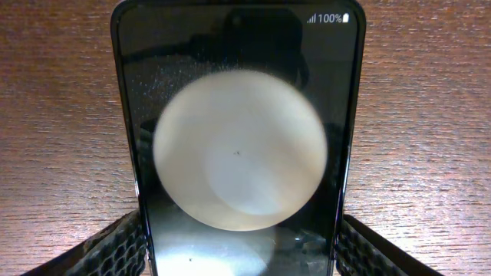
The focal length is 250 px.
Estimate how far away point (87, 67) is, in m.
0.081
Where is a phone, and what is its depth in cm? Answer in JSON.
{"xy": [292, 39], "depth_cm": 6.6}
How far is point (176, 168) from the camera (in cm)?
7.9
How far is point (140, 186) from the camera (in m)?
0.083
